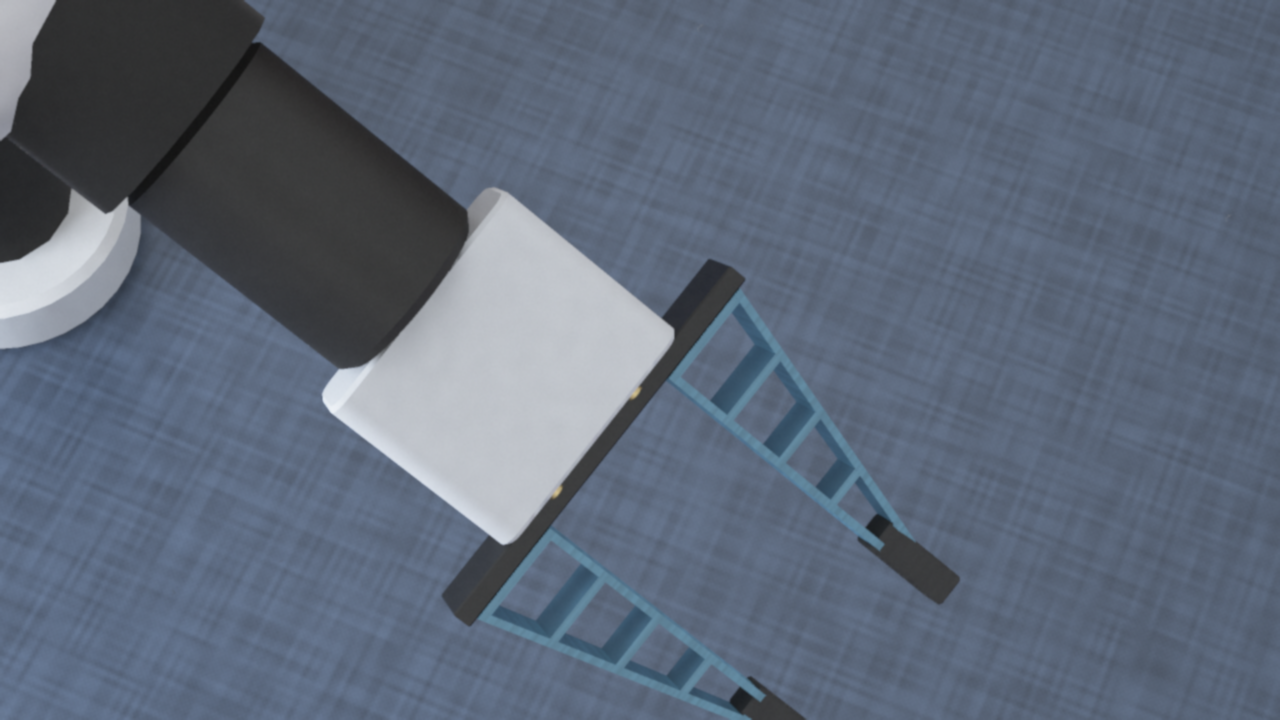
Query: please estimate depth for the surface at (265, 440)
A: 57.5 cm
B: 186.2 cm
C: 32.0 cm
D: 103.5 cm
Result: D
Query: please estimate depth for the surface at (206, 215)
A: 203.4 cm
B: 62.7 cm
C: 366.4 cm
D: 112.9 cm
Result: B
Query: please estimate depth for the surface at (87, 261)
A: 103.3 cm
B: 162.2 cm
C: 254.8 cm
Result: A
Query: please estimate depth for the surface at (462, 253)
A: 65.0 cm
B: 94.7 cm
C: 138.0 cm
D: 44.6 cm
Result: A
Query: please estimate depth for the surface at (90, 275)
A: 62.8 cm
B: 23.2 cm
C: 38.1 cm
D: 103.4 cm
Result: D
Query: please estimate depth for the surface at (837, 421)
A: 73.9 cm
B: 103.7 cm
Result: B
Query: Looking at this photo, what's the depth of the surface at (116, 413)?
A: 51.5 cm
B: 104.1 cm
Result: B
